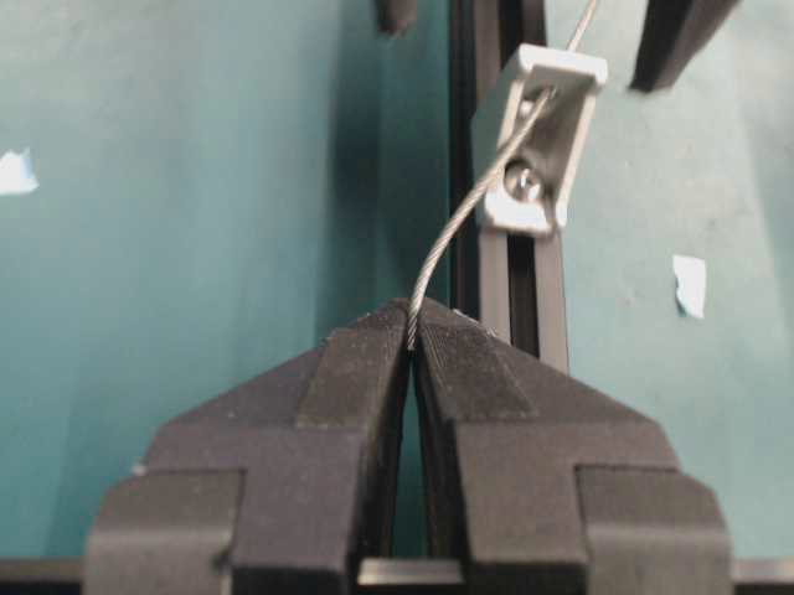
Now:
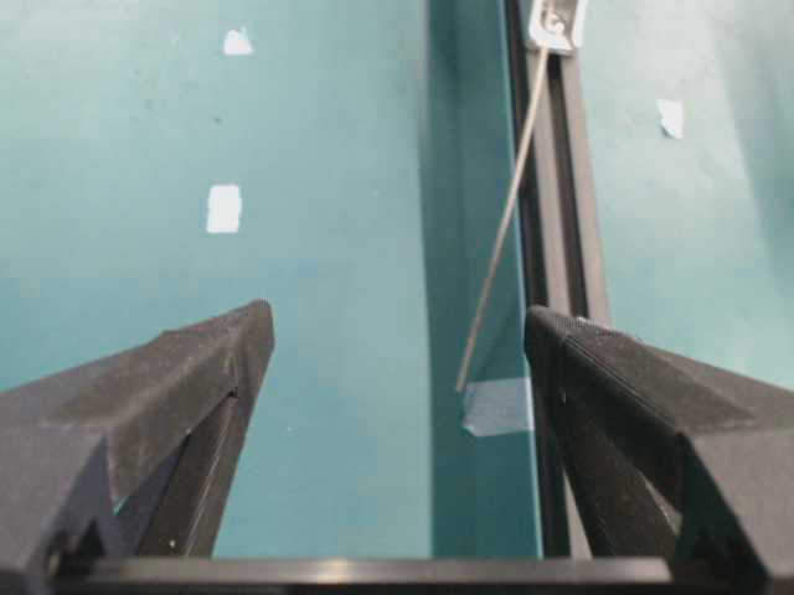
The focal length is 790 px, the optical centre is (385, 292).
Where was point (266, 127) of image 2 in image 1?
[46, 329]
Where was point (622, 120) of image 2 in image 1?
[620, 292]
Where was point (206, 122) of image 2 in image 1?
out of view
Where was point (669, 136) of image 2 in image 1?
[687, 316]
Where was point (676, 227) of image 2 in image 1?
[693, 474]
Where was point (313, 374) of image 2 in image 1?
out of view
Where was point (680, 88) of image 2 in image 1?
[705, 234]
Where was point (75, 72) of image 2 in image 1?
out of view
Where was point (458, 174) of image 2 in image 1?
hidden
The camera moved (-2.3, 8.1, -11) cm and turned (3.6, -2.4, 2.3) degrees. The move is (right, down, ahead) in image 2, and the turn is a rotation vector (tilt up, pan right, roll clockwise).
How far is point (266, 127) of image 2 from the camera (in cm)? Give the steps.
Same point in image 1: (46, 329)
Lens distortion: small
With the camera's turn undone = (46, 329) rotated by (-3.6, 2.4, -2.3) degrees = (86, 391)
Disparity in y = 391 − 127 = 264 px
Pixels from centre = 391 − 292 = 99 px
Depth = (focal length × move down − pixels from centre × move ahead) ÷ disparity = (790 × 8.1 − 99 × (-11)) ÷ 264 = (6399 − (-1089)) ÷ 264 = 7488 ÷ 264 = 28.4 cm
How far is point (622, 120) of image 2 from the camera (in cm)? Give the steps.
Same point in image 1: (620, 292)
Lens distortion: small
With the camera's turn undone = (620, 292) rotated by (-3.6, 2.4, -2.3) degrees = (658, 332)
Disparity in y = 332 − 120 = 212 px
Pixels from centre = 332 − 292 = 40 px
Depth = (focal length × move down − pixels from centre × move ahead) ÷ disparity = (790 × 8.1 − 40 × (-11)) ÷ 212 = (6399 − (-440)) ÷ 212 = 6839 ÷ 212 = 32.3 cm
